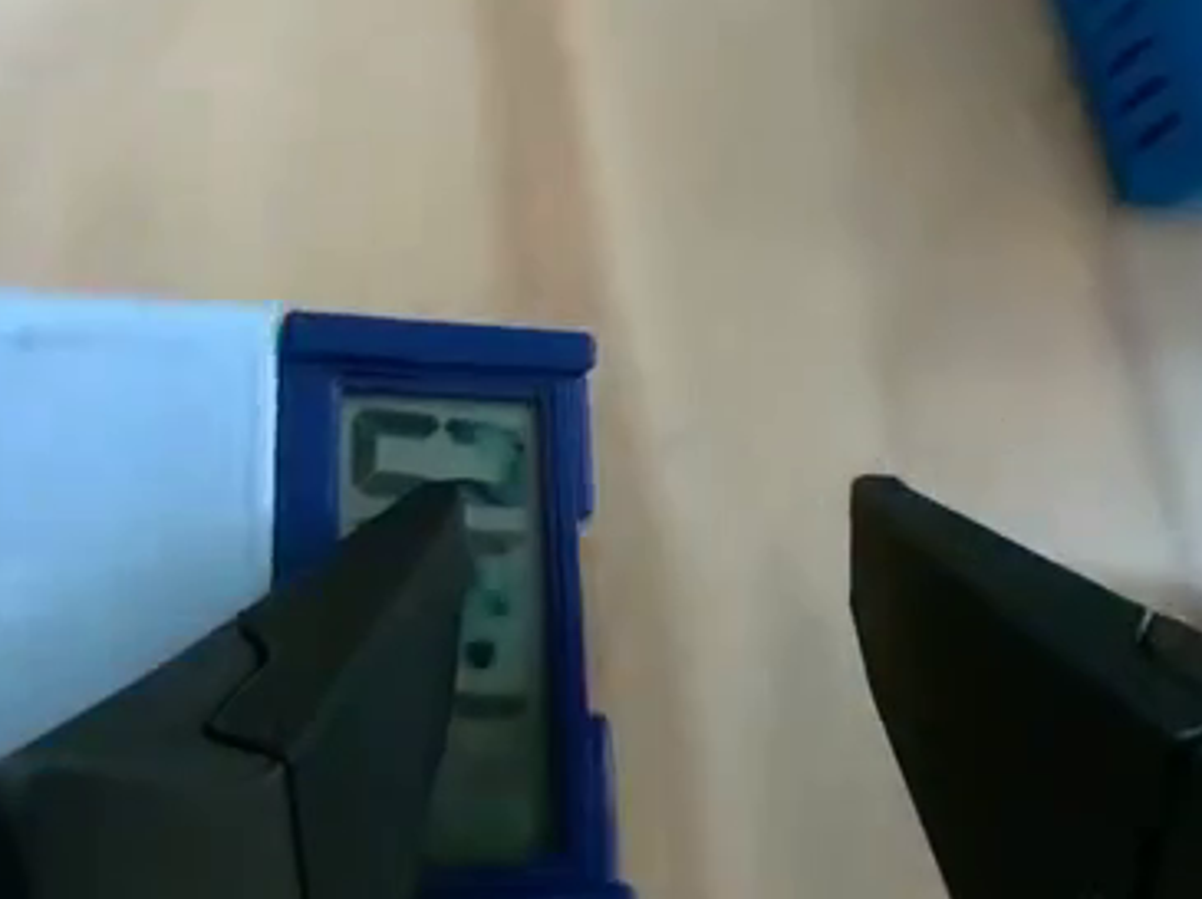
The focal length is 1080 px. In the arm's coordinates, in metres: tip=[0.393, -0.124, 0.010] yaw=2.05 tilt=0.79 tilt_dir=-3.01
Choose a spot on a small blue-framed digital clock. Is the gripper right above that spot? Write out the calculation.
Small blue-framed digital clock: at (423, 400)
Where the gripper would land: (608, 578)
Gap right in the image: about -0.026 m
Gap up in the image: about 0.015 m
Image right, in the arm's axes = (cos(yaw), sin(yaw)) = (cos(2.05), sin(2.05)) = (-0.461, 0.887)
Image up, in the arm's axes = (-sin(yaw), cos(yaw)) = (-0.887, -0.461)
Move = gap right * image right + gap up * image up = -0.026 * (-0.461, 0.887) + 0.015 * (-0.887, -0.461) = (-0.001, -0.030) m
Target = tip + move = (0.393, -0.124) + (-0.001, -0.030) = (0.392, -0.154) m
Distance to move = sqrt((-0.001)^2 + (-0.030)^2) = 0.030 m
Lined up (within 0.02 m)? 0.030 >= 0.02, so no
